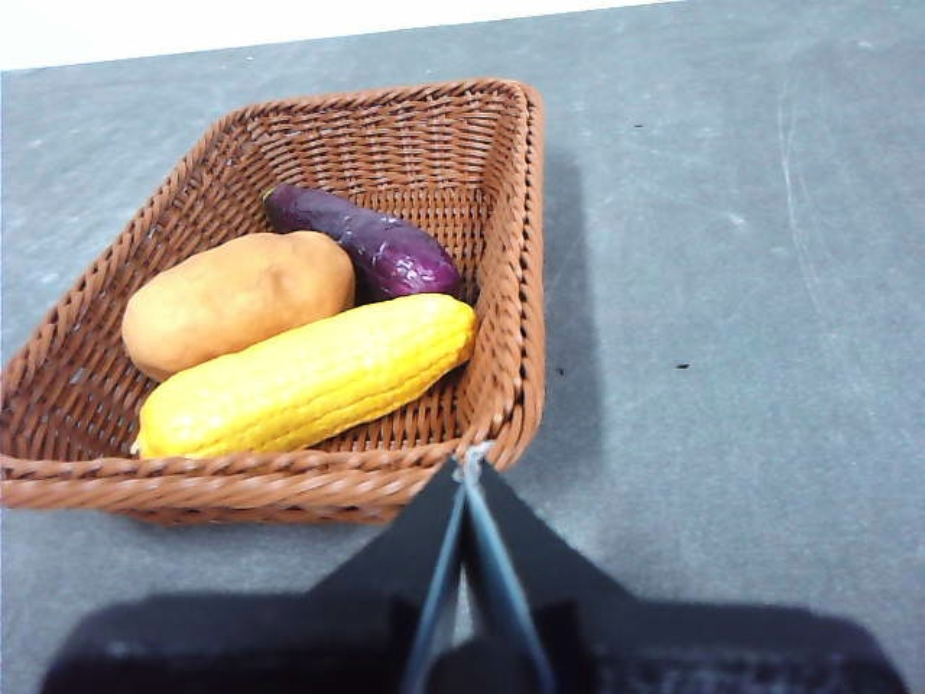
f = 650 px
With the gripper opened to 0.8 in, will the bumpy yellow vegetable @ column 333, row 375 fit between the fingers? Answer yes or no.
No

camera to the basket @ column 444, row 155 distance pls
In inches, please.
Somewhere near 15.6 in.

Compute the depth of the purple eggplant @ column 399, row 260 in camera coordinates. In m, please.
Depth: 0.281 m.

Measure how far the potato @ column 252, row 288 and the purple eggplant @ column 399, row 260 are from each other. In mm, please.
Close to 64 mm.

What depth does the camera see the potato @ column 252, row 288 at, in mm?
It's about 246 mm away.

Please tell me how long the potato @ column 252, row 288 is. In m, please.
I make the potato @ column 252, row 288 about 0.090 m.

